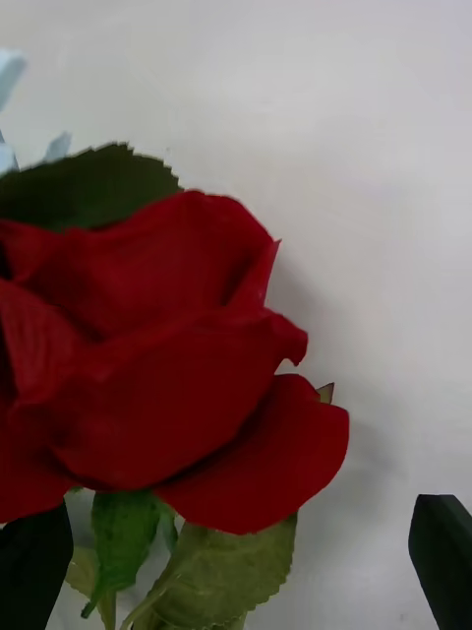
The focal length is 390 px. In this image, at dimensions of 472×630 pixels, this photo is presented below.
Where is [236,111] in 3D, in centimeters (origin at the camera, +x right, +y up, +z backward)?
(0.2, 6.2, -11.6)

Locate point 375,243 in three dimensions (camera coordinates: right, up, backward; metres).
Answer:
(0.042, 0.021, -0.113)

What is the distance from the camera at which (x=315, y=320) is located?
0.386 feet

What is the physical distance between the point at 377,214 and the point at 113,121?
0.285 feet

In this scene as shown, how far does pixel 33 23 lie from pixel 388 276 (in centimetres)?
13.9

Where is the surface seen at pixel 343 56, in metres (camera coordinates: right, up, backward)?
(0.032, 0.075, -0.110)

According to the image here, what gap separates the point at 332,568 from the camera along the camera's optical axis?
12.3cm

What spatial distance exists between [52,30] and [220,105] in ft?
0.202

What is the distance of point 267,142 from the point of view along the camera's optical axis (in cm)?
11.5

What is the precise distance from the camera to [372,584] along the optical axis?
121 mm

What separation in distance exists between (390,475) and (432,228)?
0.246 feet

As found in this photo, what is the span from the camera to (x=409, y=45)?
107 mm

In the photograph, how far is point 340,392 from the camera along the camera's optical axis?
118 mm

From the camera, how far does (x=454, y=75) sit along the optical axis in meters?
0.106

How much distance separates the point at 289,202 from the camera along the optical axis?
11.6 cm

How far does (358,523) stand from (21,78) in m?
0.181

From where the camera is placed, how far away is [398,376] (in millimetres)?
115

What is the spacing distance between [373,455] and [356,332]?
0.126 feet
